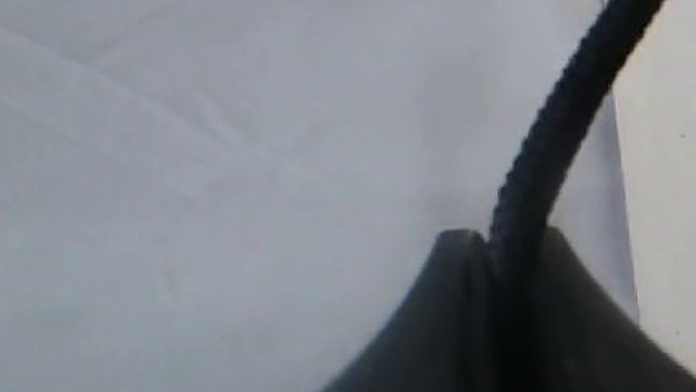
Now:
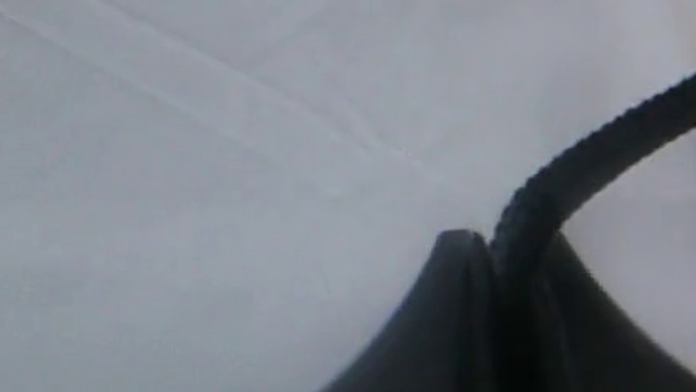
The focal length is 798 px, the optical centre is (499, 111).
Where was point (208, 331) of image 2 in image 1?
[44, 341]
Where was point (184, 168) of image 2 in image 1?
[17, 164]
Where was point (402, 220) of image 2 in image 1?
[266, 216]
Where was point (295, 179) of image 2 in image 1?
[145, 175]
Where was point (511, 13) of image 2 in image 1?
out of view
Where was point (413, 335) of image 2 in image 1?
on the gripper
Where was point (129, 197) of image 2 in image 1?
out of view
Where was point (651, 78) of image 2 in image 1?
[539, 64]
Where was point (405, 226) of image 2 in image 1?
[270, 223]
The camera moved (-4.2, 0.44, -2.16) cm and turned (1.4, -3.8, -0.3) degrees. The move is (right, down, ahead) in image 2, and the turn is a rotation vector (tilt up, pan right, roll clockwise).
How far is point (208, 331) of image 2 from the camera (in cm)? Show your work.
Same point in image 1: (44, 341)
Lens distortion: small
With the camera's turn undone = (44, 341) rotated by (-1.4, 3.8, 0.3) degrees = (108, 352)
Disparity in x = 108 − 208 = -100 px
Pixels from centre = 108 − 499 = -391 px
Depth = (focal length × move right − pixels from centre × move ahead) ÷ disparity = (798 × (-4.2) − (-391) × (-2.16)) ÷ (-100) = (-3351.6 − 844.56) ÷ (-100) = -4196.16 ÷ (-100) = 42.0 cm
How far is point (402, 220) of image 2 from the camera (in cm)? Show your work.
Same point in image 1: (266, 216)
Lens distortion: small
With the camera's turn undone = (266, 216) rotated by (-1.4, 3.8, 0.3) degrees = (321, 233)
Disparity in x = 321 − 402 = -81 px
Pixels from centre = 321 − 499 = -178 px
Depth = (focal length × move right − pixels from centre × move ahead) ÷ disparity = (798 × (-4.2) − (-178) × (-2.16)) ÷ (-81) = (-3351.6 − 384.48) ÷ (-81) = -3736.08 ÷ (-81) = 46.1 cm
